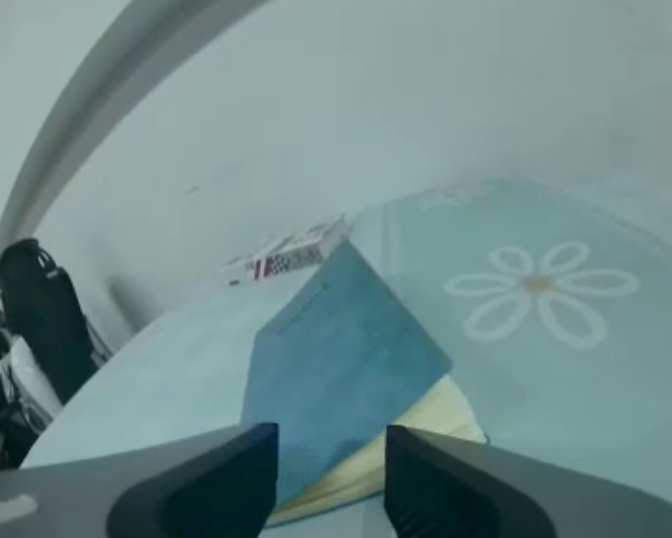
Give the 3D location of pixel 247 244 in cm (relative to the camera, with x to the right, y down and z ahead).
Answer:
(-27.2, -7.9, 87.6)

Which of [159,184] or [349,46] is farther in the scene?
[159,184]

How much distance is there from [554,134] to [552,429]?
2.270 ft

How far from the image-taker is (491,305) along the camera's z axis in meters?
0.21

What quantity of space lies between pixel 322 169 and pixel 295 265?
35.0 centimetres

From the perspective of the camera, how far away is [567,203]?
308 mm

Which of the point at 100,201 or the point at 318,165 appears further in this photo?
the point at 100,201

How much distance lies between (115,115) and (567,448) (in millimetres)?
1269

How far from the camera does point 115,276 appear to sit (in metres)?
1.15

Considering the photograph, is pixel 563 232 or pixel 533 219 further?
pixel 533 219

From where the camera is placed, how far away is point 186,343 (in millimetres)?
382

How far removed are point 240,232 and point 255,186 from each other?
15.8 cm

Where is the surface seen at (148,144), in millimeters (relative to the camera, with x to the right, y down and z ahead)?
(-607, -414, 817)

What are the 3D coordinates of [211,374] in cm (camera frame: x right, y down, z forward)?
(-13.3, 11.1, 28.2)

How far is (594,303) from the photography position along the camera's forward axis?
0.16m

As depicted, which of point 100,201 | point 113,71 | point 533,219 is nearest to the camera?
point 533,219

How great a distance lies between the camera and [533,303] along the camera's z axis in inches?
7.41

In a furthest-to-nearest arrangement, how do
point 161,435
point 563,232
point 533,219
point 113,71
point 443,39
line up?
1. point 113,71
2. point 443,39
3. point 533,219
4. point 563,232
5. point 161,435

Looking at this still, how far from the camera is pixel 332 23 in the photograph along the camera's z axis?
22.17 inches

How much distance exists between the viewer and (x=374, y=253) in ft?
1.32

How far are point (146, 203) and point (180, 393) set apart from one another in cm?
90.5

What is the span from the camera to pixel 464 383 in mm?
156

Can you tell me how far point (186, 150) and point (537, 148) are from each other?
93.5 centimetres
